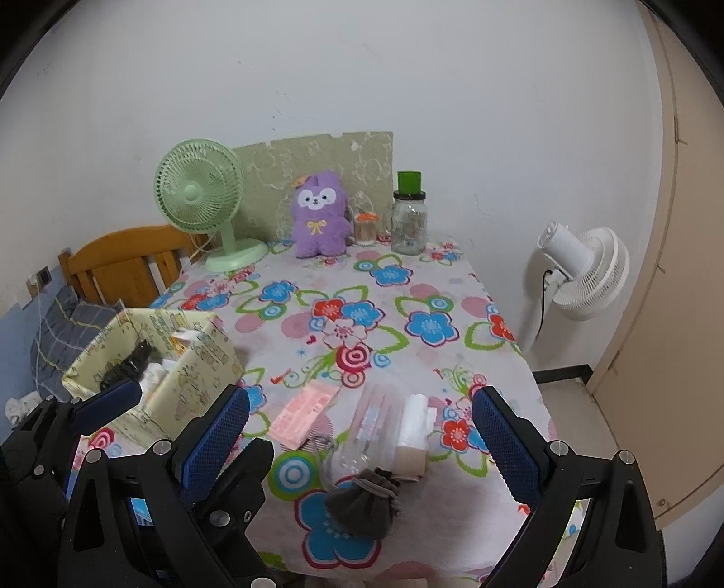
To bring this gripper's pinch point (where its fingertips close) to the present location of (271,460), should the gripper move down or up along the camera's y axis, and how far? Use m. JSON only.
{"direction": "down", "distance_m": 0.028}

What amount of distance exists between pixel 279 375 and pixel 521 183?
0.767 meters

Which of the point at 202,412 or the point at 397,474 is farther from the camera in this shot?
the point at 202,412

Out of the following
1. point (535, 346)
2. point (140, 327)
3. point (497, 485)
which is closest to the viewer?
point (497, 485)

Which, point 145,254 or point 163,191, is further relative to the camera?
point 145,254

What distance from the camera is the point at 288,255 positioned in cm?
65.5

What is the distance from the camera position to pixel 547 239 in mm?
583

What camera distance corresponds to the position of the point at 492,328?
0.390 metres

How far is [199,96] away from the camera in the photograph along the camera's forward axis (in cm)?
49.8

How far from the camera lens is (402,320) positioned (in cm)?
41.8

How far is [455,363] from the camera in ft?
1.112

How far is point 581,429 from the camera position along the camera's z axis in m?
0.871

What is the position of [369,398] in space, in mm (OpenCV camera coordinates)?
(10, 94, 286)

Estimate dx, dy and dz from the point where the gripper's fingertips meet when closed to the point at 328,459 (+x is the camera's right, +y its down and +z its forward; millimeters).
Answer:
(-31, 108, 113)

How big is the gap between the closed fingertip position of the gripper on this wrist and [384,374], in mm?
208

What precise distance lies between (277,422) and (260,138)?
67.3cm

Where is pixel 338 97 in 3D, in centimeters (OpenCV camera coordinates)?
(-5.3, -52.0, 53.6)

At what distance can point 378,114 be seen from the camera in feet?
1.842

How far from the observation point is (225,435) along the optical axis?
3.29 inches

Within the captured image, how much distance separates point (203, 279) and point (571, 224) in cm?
107.1

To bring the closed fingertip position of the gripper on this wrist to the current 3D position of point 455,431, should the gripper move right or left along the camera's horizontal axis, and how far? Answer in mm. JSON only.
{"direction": "right", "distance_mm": 98}

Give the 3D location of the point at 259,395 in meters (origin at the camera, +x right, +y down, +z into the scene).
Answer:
(-0.122, 0.103, 0.310)

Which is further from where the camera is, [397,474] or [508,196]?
[508,196]

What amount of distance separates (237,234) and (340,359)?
1.939 feet

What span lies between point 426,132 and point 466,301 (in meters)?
0.447

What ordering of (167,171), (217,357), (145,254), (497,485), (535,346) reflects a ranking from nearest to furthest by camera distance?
(497,485) < (217,357) < (167,171) < (145,254) < (535,346)

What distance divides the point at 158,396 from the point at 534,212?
0.920 metres
